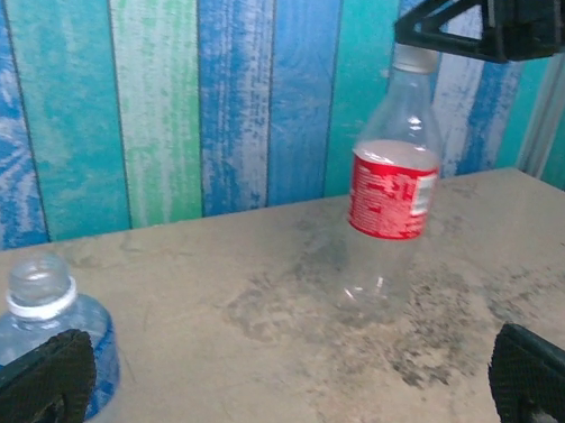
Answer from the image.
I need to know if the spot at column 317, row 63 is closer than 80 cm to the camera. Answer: Yes
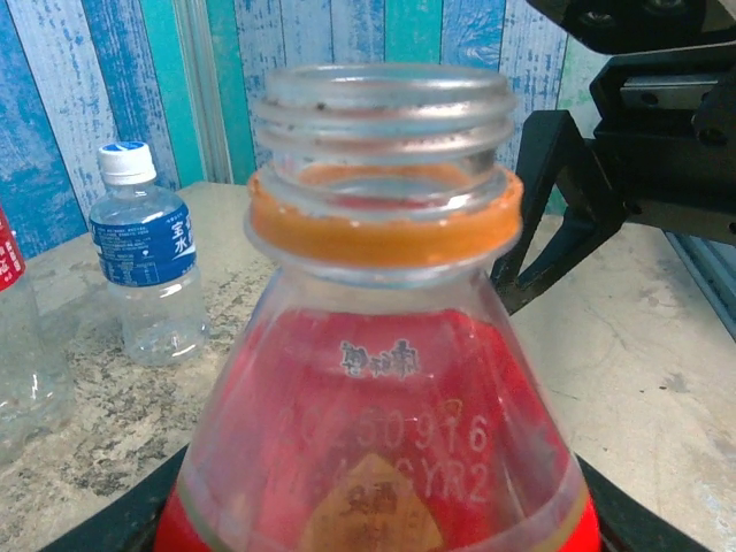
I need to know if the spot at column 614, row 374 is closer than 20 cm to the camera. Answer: No
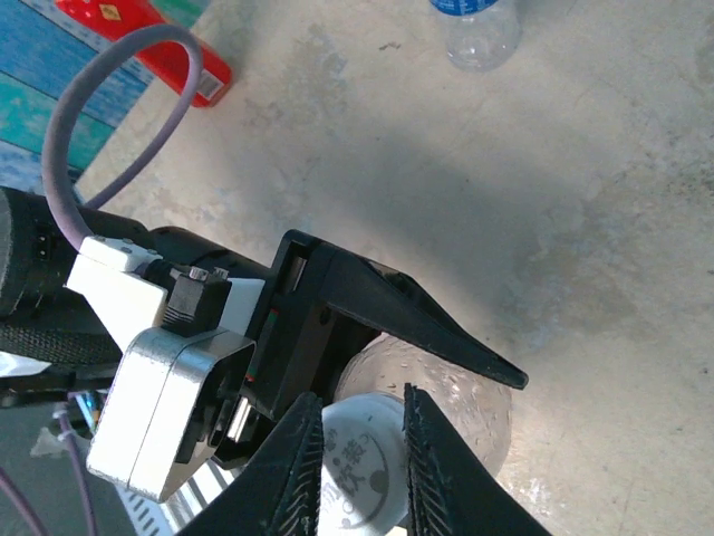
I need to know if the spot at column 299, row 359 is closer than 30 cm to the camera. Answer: Yes
